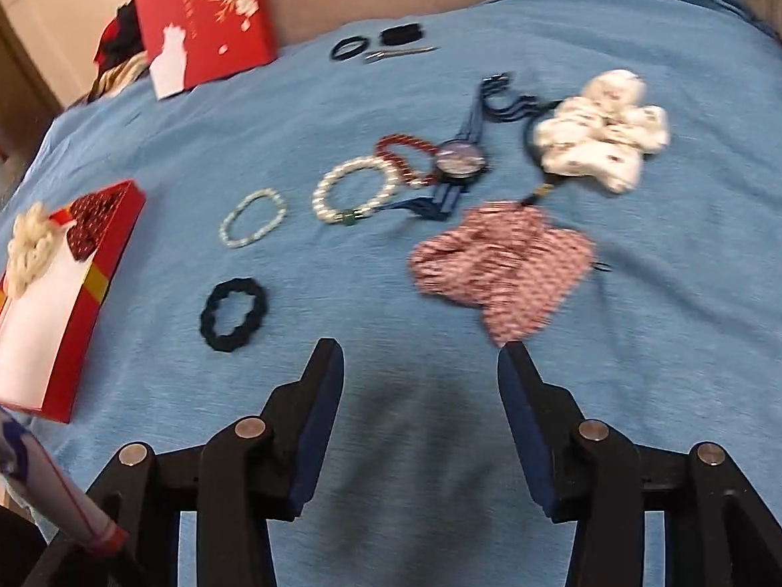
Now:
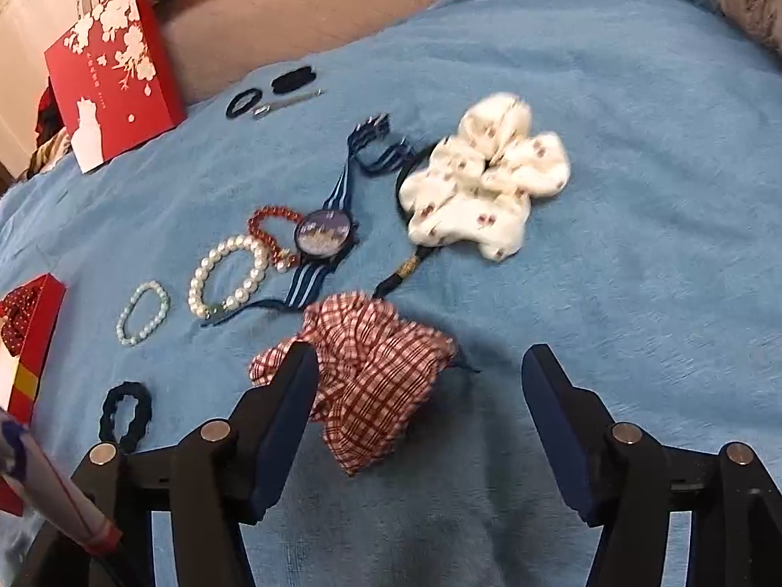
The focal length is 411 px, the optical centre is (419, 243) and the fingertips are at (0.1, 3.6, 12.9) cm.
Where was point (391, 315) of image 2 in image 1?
[543, 220]
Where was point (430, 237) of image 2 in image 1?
[568, 167]
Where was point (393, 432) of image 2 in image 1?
[552, 308]
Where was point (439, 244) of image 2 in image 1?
[572, 174]
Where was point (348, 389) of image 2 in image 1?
[514, 272]
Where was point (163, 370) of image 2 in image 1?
[283, 268]
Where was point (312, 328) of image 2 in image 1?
[478, 221]
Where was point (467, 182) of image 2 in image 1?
[592, 132]
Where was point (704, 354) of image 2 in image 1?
[769, 284]
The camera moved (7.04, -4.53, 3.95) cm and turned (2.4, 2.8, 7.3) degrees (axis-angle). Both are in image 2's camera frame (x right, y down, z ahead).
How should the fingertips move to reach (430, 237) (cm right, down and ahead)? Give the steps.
In image 1: (568, 167)
Lens distortion: too large to triangulate
Depth ≈ 21.4 cm
Right of the camera = (x - centre x) * depth / focal length = (430 - 419) * 21.4 / 411 = 0.6 cm
Down from the camera = (y - centre y) * depth / focal length = (237 - 243) * 21.4 / 411 = -0.3 cm
Offset = (right, down, depth) - fingertips = (0.6, -0.3, 21.4) - (0.1, 3.6, 12.9) = (0.5, -3.9, 8.5) cm
Between the fingers? no
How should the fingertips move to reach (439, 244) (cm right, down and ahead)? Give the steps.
In image 1: (572, 174)
Lens distortion: too large to triangulate
Depth ≈ 22.0 cm
Right of the camera = (x - centre x) * depth / focal length = (439 - 419) * 22.0 / 411 = 1.1 cm
Down from the camera = (y - centre y) * depth / focal length = (244 - 243) * 22.0 / 411 = 0.1 cm
Offset = (right, down, depth) - fingertips = (1.1, 0.1, 22.0) - (0.1, 3.6, 12.9) = (1.0, -3.5, 9.1) cm
Between the fingers? no
